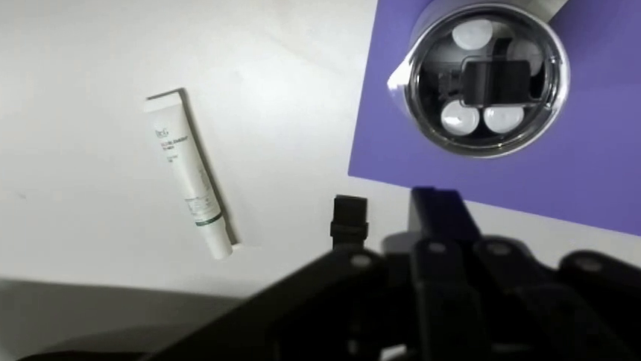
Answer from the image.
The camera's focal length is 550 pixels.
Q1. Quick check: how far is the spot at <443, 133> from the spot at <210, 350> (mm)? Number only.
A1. 237

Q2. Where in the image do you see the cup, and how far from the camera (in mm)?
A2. <489, 80>, 285 millimetres

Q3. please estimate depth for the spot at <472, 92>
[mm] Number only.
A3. 288

